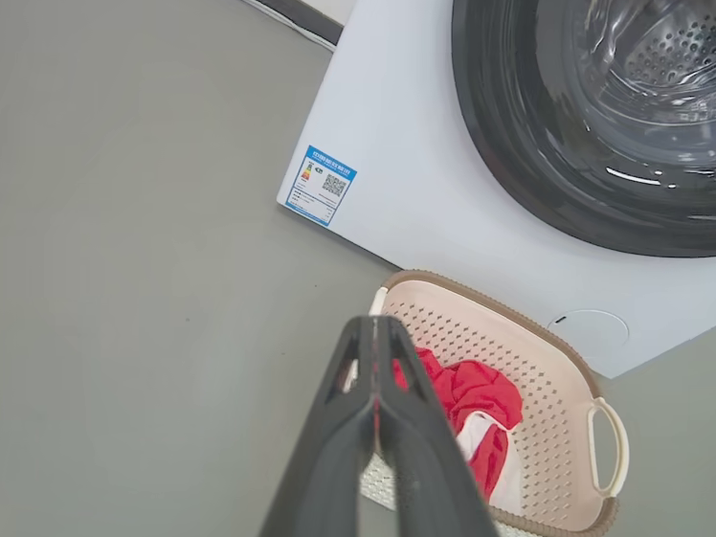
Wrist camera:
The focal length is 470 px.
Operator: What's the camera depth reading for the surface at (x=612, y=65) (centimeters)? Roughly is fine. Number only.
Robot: 45
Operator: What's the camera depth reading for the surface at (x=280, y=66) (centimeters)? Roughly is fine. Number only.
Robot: 92
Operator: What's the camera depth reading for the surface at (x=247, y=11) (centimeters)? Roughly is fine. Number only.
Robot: 101
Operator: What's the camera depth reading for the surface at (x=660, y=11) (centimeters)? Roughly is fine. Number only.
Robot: 41
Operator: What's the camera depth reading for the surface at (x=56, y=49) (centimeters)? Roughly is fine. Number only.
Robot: 71
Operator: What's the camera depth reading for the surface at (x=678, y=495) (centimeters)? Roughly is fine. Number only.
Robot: 67
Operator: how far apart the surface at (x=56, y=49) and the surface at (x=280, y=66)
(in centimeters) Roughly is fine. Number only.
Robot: 38
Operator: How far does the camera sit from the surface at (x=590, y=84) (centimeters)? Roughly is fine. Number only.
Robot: 45
